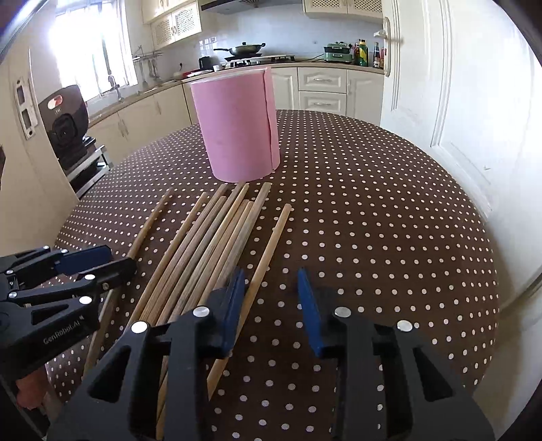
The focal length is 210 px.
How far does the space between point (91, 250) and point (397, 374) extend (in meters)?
0.242

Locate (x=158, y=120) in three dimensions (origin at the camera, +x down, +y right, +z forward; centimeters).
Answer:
(-106.2, -115.4, 173.0)

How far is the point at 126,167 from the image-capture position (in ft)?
1.062

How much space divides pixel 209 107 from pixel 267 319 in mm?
189

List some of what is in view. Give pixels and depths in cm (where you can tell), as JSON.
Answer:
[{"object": "tall pink cylinder holder", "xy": [239, 126], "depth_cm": 18.8}, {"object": "rack", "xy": [86, 164]}, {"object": "white door", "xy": [451, 102]}]

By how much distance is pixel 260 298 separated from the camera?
13.7 centimetres

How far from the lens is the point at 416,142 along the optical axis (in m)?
0.456

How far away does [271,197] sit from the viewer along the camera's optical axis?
0.212 metres

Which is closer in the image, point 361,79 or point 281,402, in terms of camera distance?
point 281,402

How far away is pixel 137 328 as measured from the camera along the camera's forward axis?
0.066m

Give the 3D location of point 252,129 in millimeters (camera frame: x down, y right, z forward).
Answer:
(-95, -20, 194)

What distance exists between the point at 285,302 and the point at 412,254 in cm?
11.0

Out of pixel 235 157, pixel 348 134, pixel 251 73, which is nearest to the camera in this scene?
pixel 251 73

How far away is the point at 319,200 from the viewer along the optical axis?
0.201 metres

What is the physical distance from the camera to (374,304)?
0.123m

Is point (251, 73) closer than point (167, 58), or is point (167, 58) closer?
point (251, 73)

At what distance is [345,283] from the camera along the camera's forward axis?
138mm

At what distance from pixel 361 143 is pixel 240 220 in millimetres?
222
